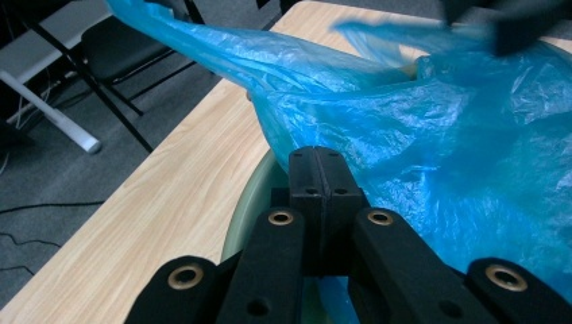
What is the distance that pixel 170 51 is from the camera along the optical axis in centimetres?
96.7

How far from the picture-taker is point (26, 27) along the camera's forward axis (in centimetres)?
141.4

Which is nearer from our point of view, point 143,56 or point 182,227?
point 182,227

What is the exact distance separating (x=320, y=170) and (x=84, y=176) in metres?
1.521

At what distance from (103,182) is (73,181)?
0.166 meters

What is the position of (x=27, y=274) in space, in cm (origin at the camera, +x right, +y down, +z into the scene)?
(-96.0, 41.7, 108.1)

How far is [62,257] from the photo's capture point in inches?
14.64

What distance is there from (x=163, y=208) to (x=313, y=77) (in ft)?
0.990

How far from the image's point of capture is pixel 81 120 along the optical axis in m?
1.526

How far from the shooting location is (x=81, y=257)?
0.366 metres

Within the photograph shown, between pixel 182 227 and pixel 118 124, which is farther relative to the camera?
pixel 118 124

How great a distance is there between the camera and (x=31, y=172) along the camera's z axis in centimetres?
138.8

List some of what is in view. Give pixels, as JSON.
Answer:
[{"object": "bag", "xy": [437, 135]}]

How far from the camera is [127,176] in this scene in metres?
1.255

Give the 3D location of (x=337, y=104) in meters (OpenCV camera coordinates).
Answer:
(0.026, -0.029, 0.149)

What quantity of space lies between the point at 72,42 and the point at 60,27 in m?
0.073

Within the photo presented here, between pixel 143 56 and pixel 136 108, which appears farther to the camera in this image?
pixel 136 108

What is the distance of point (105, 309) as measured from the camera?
32.4cm
